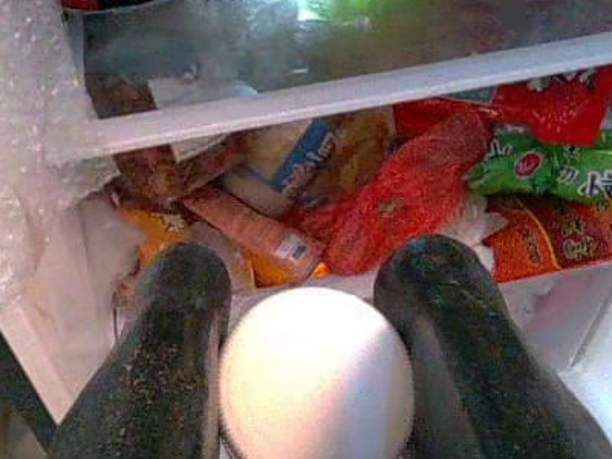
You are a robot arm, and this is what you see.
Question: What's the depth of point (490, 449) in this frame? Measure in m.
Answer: 0.063m.

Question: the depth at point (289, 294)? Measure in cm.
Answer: 9.0cm.

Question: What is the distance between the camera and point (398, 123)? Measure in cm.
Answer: 62.8cm.

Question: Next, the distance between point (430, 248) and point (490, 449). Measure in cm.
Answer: 3.6cm.

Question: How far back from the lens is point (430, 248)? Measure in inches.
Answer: 3.7in.

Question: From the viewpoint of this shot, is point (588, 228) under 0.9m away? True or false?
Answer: True.

